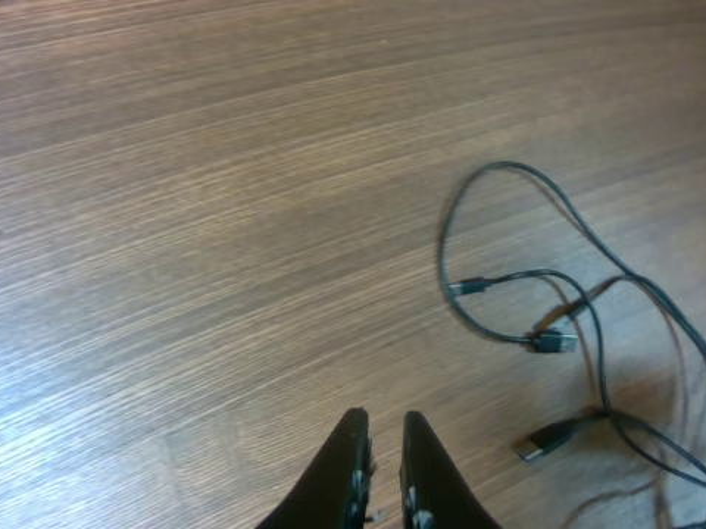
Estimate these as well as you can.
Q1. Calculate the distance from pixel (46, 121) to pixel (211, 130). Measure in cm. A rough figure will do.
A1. around 9 centimeters

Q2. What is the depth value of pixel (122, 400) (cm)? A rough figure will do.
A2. around 28 centimeters

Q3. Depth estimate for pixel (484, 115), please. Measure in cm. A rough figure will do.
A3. around 35 centimeters

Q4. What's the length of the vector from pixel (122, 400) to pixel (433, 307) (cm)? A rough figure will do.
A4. around 19 centimeters

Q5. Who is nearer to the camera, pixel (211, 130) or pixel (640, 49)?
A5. pixel (211, 130)

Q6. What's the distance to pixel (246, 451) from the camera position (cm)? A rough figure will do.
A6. around 28 centimeters

